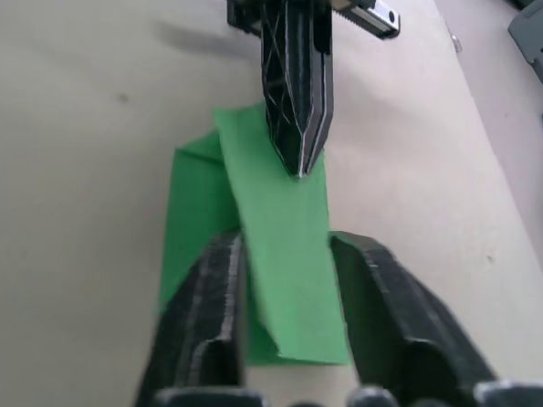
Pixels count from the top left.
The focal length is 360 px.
### Please report the distance between the lens and point [350, 339].
A: 25 mm
B: 45 mm
C: 82 mm
C

### What distance is point [190, 2] from the camera at?
A: 84 mm
B: 177 mm
B

### I'd like the distance from the camera to point [432, 75].
A: 1162 mm
B: 300 mm
C: 591 mm
B

### What's the spatial distance between point [289, 99] and point [388, 117]?
A: 159 mm
B: 112 mm
B

### is point [164, 149] more distant from the lens than point [498, 234]
A: Yes
B: No
B

### What is the depth value of point [388, 117]?
A: 233 mm
B: 145 mm
A

### How far away does point [289, 99] sit from the point where this was shot?
A: 83 mm
B: 47 mm
C: 257 mm
D: 146 mm
D

